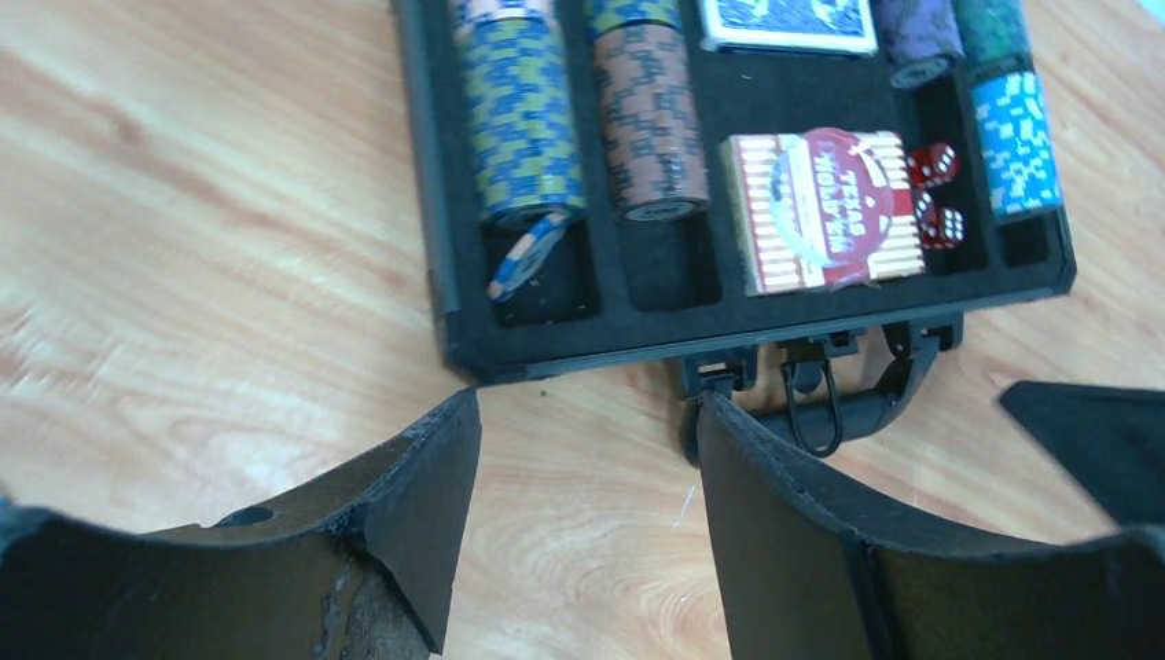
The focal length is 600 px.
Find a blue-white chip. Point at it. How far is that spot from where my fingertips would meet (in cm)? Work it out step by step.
Where the fingertips would meet: at (587, 404), depth ≈ 14.9 cm
Blue-white chip: at (528, 255), depth ≈ 20.5 cm
Forward = object depth - fingertip depth = 20.5 - 14.9 = 5.6 cm
Right of the fingertips ≈ -2.1 cm
Down from the fingertips ≈ -4.5 cm
Total distance = √(forward² + right² + down²) = √(5.6² + (-2.1)² + (-4.5)²) = 7.5 cm
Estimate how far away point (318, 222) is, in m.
0.241
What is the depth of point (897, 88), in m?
0.308
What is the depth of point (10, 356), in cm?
20.2
